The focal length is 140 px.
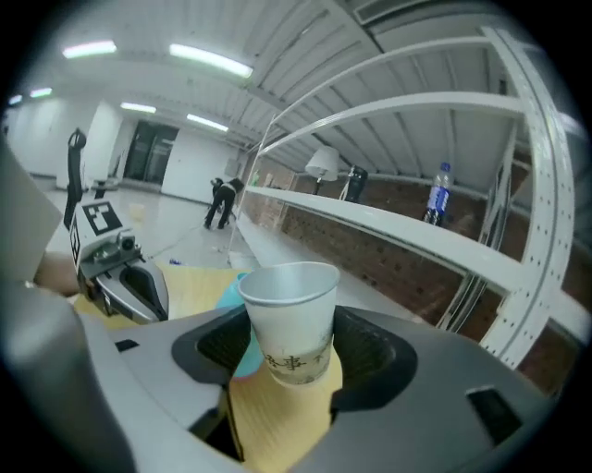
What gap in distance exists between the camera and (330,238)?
50.31 inches

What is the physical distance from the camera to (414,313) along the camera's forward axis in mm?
630

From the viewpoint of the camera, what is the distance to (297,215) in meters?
1.75

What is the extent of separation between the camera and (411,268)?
2.324 ft

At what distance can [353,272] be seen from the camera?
1033mm

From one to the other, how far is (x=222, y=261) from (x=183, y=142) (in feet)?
16.11

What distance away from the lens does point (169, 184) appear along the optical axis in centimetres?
371.9

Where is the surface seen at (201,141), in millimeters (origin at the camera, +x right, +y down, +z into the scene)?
(-3240, -3377, 3855)

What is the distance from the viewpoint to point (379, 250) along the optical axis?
89.7cm

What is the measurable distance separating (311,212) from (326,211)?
1085mm

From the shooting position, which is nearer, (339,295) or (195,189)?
(339,295)

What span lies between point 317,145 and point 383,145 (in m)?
0.44

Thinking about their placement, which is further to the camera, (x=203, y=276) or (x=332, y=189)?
(x=332, y=189)

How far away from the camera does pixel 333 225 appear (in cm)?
127.6

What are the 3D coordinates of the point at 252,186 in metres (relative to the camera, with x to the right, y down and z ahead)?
(-0.421, -0.526, 1.363)

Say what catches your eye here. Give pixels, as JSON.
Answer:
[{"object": "cup", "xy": [289, 319]}]

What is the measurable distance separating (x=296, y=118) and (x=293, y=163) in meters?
0.47

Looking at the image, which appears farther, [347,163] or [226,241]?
[226,241]
